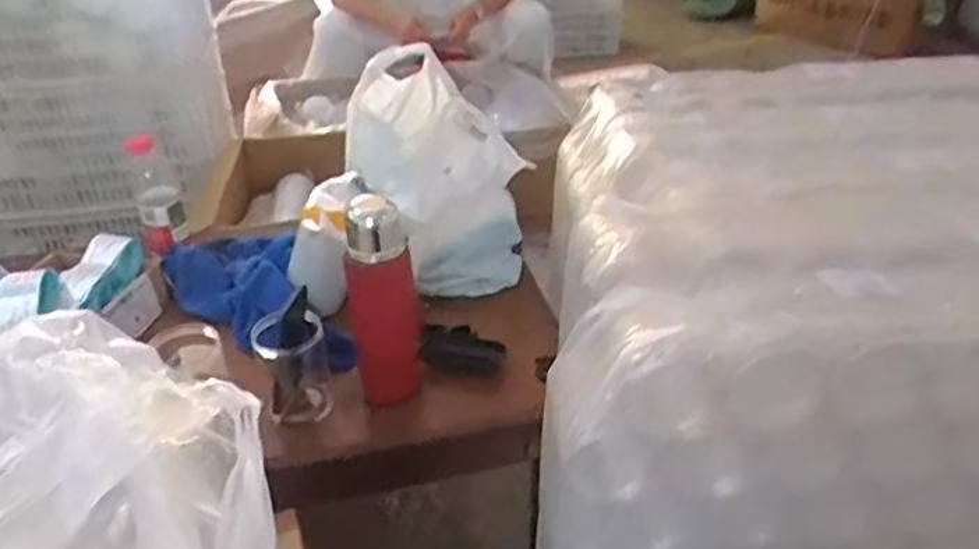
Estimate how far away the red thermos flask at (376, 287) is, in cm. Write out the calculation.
Edge pixels: (371, 194), (394, 404)
Physical size ≈ 26.3 cm
Size in pixels = √((394 − 371)² + (404 − 194)²) = 211 px
Focal length ≈ 800 px
Distance from the camera = focal length × physical size / size in pixels = 800 × 26.3 / 211 = 99.7 cm
